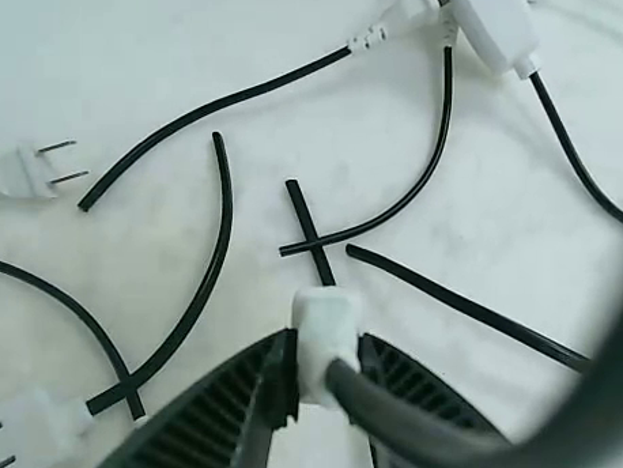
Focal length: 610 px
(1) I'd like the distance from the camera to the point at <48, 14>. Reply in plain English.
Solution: The camera is 28.9 centimeters from the point at <48, 14>.
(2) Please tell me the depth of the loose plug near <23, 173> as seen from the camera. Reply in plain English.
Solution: That's 24.9 centimeters.
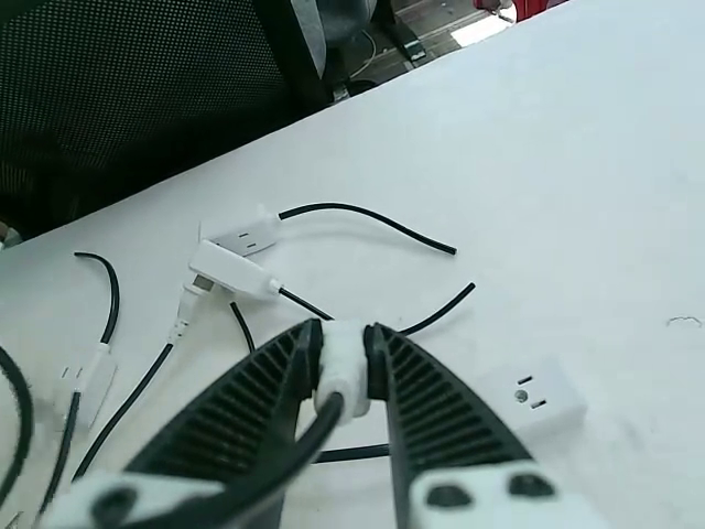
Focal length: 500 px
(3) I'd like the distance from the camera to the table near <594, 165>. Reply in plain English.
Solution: The camera is 30.9 centimeters from the table near <594, 165>.
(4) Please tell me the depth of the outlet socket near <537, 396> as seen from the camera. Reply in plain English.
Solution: That's 22.8 centimeters.
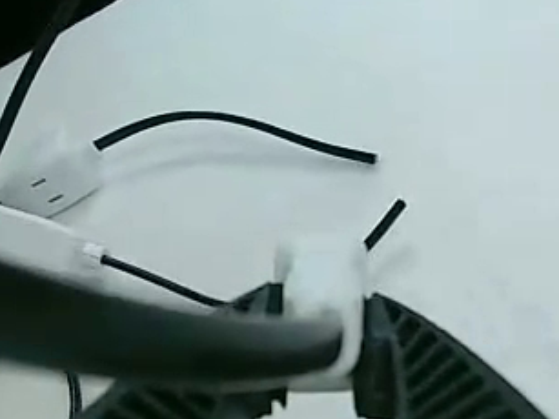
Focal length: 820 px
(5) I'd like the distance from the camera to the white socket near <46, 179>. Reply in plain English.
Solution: The camera is 35.0 centimeters from the white socket near <46, 179>.
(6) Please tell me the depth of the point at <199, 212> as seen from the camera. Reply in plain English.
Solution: That's 33.2 centimeters.
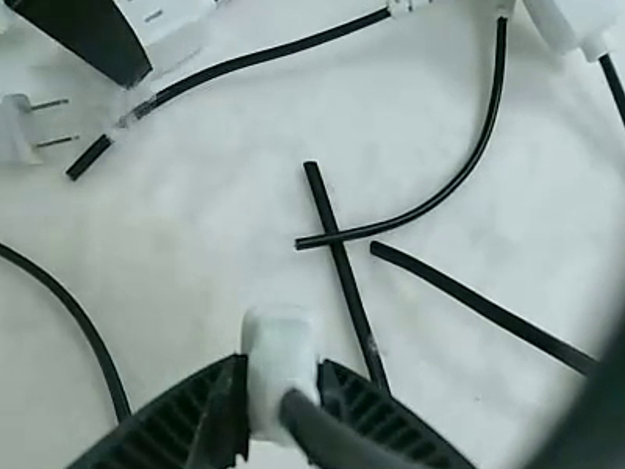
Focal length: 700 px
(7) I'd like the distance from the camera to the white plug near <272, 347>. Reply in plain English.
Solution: The camera is 12.3 centimeters from the white plug near <272, 347>.
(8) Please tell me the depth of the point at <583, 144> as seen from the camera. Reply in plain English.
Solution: That's 24.2 centimeters.
